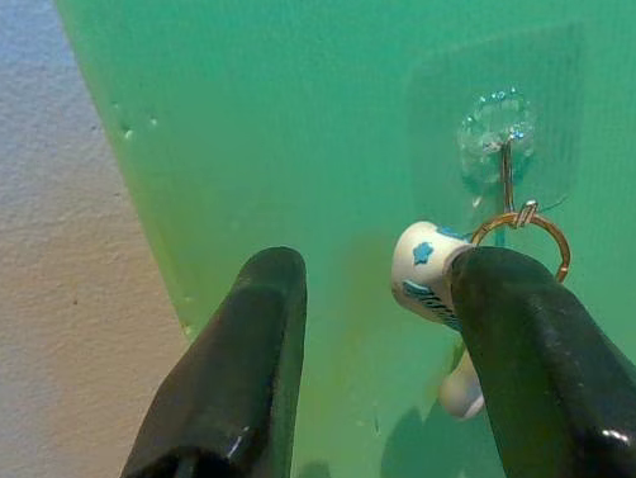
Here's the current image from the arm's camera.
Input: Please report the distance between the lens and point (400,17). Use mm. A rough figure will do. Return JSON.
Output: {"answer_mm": 116}
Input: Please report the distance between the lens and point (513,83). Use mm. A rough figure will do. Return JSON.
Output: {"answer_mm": 131}
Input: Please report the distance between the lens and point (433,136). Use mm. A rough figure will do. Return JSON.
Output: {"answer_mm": 132}
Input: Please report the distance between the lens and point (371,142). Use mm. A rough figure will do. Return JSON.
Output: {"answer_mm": 129}
